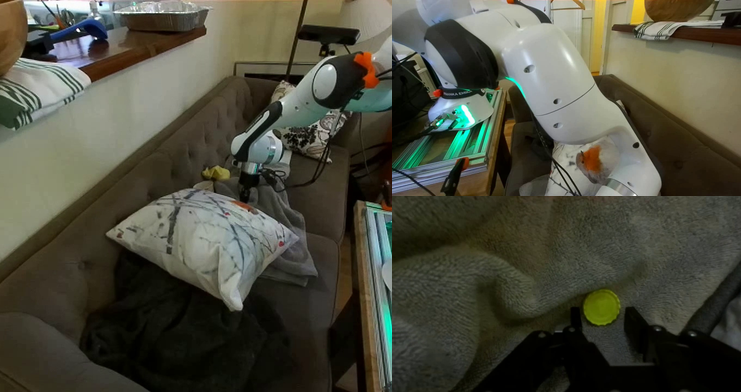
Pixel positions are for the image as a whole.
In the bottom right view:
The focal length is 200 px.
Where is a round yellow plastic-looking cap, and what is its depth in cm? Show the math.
Pixel: (601, 307)
Edges: (583, 313), (620, 301)
Apparent span = sqrt((620 - 583)**2 + (313 - 301)**2) = 39 px
True span ~ 3.1 cm
Depth = focal length * true span / apparent span = 200 * 3.1 / 39 = 15.9 cm
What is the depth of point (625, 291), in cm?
16.7
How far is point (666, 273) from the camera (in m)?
0.17
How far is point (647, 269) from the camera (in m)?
0.17
